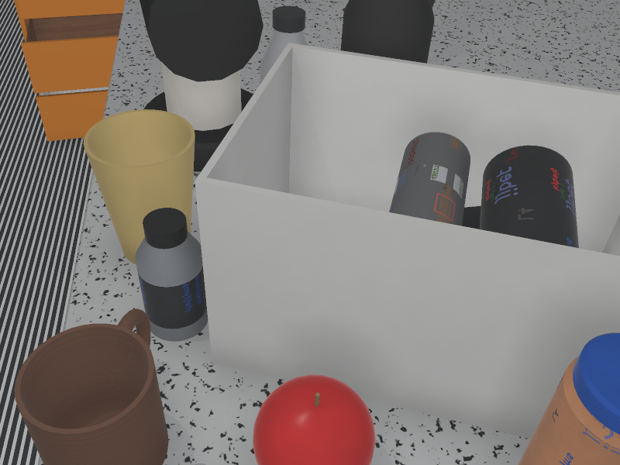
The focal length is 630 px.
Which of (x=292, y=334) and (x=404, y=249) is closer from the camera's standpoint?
(x=404, y=249)

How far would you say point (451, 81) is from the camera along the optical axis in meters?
0.493

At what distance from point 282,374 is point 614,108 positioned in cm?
32.0

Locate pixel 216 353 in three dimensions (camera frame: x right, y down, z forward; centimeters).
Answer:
(-6.9, 8.9, 46.6)

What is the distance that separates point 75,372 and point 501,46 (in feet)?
2.539

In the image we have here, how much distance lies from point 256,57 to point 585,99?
0.505m

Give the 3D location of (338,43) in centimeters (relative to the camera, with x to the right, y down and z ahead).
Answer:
(4.1, -27.5, 91.6)

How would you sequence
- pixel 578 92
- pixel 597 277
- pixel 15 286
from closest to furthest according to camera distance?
pixel 597 277
pixel 578 92
pixel 15 286

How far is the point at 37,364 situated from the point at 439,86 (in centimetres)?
35.2

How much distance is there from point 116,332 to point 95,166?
0.147 m

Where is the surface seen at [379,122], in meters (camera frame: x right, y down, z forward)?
(0.059, -0.094, 0.532)

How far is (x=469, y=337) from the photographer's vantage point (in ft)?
1.279

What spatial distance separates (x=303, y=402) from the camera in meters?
0.371

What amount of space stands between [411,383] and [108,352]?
0.204 meters

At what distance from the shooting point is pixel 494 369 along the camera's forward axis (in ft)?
1.320

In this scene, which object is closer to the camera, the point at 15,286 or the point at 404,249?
the point at 404,249

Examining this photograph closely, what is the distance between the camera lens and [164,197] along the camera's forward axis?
1.626ft

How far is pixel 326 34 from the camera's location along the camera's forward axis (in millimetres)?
939

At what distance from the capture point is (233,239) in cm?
38.6

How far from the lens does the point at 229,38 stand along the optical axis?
58.2 cm

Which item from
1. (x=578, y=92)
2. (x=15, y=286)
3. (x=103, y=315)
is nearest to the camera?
(x=578, y=92)

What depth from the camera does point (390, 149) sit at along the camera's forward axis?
54.6cm
